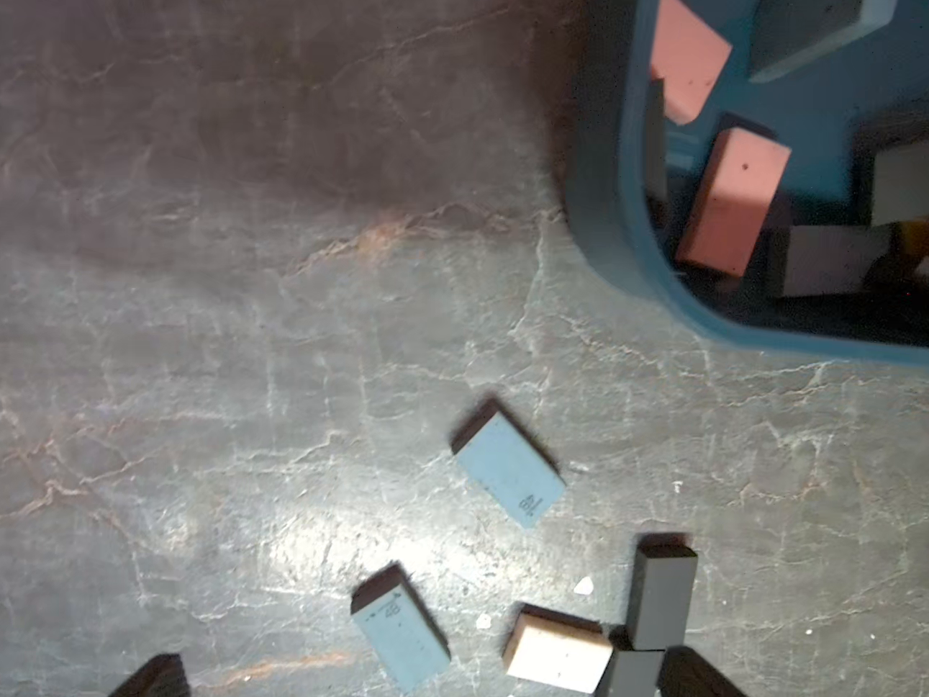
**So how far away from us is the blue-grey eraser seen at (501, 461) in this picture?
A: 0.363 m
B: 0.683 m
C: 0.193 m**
C

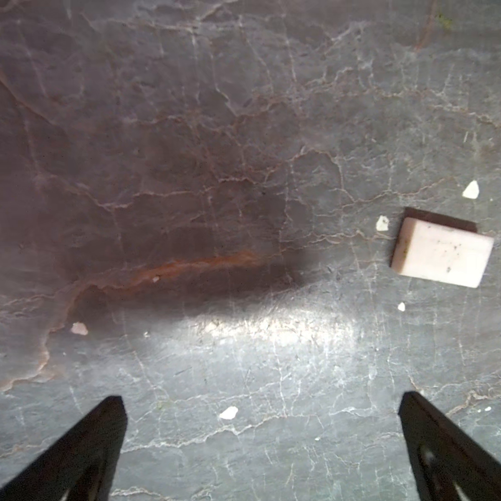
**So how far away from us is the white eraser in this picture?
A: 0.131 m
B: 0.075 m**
A

